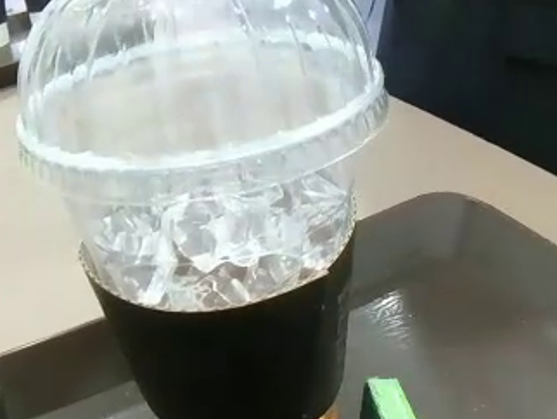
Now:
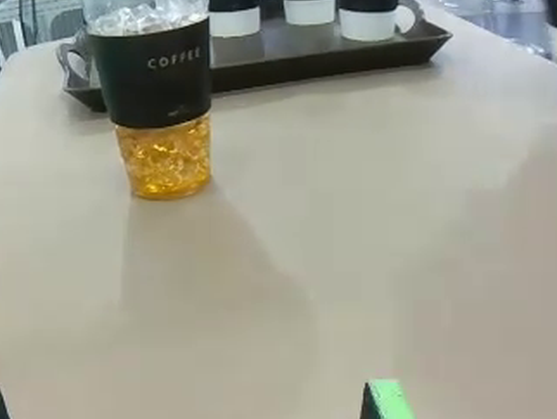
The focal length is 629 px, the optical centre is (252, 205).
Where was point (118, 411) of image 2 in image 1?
out of view
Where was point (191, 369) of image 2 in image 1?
out of view
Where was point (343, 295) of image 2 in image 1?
[0, 229]
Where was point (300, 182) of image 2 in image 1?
out of view
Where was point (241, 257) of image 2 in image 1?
out of view
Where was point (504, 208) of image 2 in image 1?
hidden
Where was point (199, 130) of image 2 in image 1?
out of view
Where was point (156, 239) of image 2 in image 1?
out of view
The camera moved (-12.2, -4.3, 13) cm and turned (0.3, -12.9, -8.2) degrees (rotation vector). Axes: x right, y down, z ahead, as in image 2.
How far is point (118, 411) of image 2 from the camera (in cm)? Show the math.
Same point in image 1: out of view, so can't triangulate
Depth ≈ 24.9 cm
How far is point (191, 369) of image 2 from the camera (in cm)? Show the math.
Same point in image 1: out of view, so can't triangulate
Depth ≈ 26.8 cm
